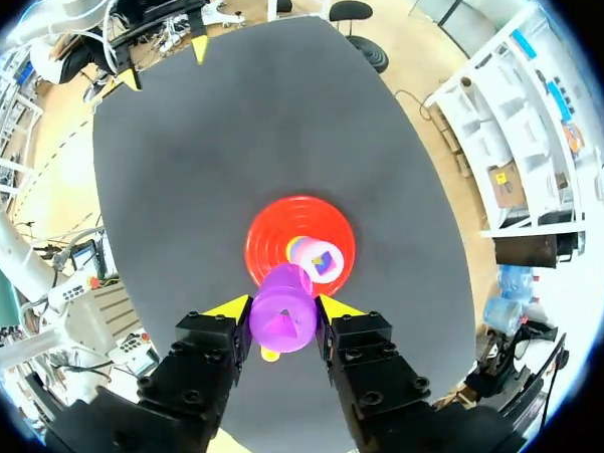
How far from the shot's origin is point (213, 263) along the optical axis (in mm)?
319

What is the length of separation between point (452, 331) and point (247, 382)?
459 mm

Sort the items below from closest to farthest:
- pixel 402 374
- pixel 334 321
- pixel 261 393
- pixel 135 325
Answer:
pixel 402 374 → pixel 334 321 → pixel 261 393 → pixel 135 325

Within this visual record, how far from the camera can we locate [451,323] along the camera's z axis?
1.183 feet

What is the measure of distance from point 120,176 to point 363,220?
0.477 m

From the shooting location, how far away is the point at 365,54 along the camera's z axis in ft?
2.629

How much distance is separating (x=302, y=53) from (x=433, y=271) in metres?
0.538

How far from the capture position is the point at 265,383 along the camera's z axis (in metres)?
0.313

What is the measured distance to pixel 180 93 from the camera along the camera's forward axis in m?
0.322

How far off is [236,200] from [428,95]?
1.726 m

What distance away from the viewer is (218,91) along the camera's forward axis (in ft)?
1.087

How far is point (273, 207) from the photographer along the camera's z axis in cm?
31.3

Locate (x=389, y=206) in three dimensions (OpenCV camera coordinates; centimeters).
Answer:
(15.6, -3.5, 35.6)

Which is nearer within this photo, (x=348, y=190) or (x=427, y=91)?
(x=348, y=190)

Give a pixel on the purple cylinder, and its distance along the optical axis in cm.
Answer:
(281,321), 8.5 cm

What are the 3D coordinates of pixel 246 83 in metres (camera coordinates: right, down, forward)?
(-0.105, -0.280, 0.338)

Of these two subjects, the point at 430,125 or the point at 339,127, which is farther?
the point at 430,125

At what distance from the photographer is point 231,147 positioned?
331 mm
